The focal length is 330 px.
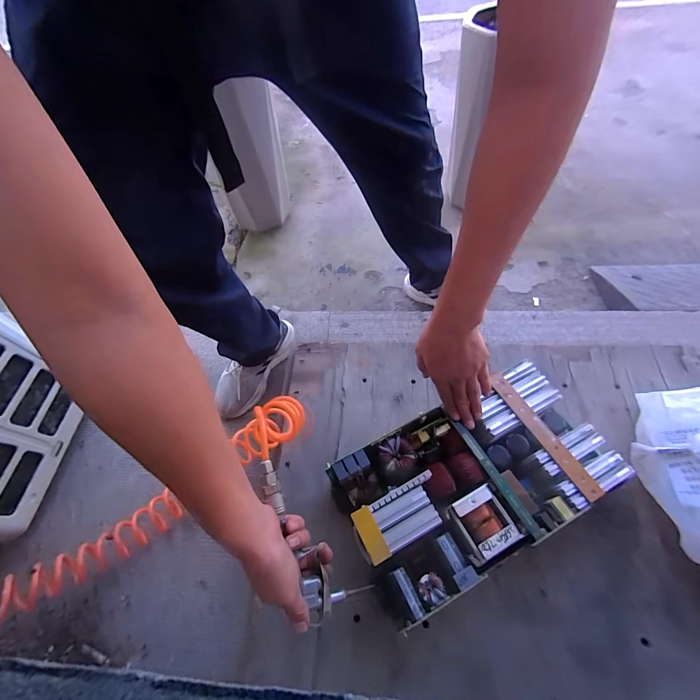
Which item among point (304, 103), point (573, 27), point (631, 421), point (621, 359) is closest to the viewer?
point (573, 27)

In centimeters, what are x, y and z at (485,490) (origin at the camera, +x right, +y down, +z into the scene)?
(18.0, 18.7, 43.8)

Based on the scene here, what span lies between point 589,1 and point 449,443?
1.698 ft

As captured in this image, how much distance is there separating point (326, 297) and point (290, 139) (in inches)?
44.35

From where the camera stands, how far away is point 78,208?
0.669 feet

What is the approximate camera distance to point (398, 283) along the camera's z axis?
1123mm

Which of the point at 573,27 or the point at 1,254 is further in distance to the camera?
the point at 573,27

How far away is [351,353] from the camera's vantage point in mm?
696

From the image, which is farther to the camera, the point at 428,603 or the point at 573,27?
the point at 428,603

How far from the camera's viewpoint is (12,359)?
61.9cm

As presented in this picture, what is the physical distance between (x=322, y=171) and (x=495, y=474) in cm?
149.0

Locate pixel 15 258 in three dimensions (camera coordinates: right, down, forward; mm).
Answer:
(-193, -53, 190)

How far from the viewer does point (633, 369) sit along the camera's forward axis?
0.647 metres

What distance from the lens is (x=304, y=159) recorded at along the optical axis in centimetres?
172.4

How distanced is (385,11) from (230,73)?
25.0 centimetres

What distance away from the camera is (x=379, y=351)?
0.698m

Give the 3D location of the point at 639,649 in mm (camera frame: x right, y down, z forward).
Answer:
(390, 402, 443)

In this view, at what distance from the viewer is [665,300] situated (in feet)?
3.009

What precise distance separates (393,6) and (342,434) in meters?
0.654

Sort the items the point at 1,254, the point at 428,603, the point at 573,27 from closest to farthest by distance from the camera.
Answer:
the point at 1,254, the point at 573,27, the point at 428,603

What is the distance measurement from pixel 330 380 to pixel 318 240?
780 millimetres

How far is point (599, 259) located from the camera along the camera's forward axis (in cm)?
115.0
